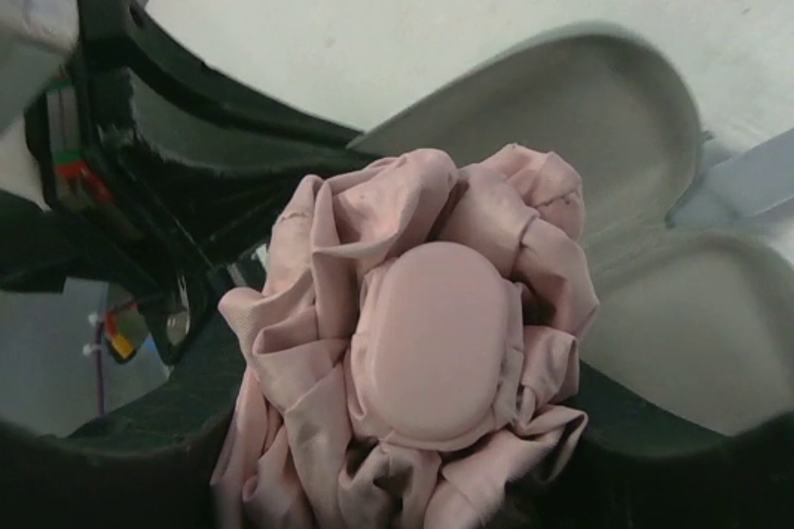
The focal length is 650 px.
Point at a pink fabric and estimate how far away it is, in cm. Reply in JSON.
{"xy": [335, 491], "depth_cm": 8.0}
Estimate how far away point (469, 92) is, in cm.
23.5
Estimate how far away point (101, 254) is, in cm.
19.6
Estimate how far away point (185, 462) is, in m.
0.064
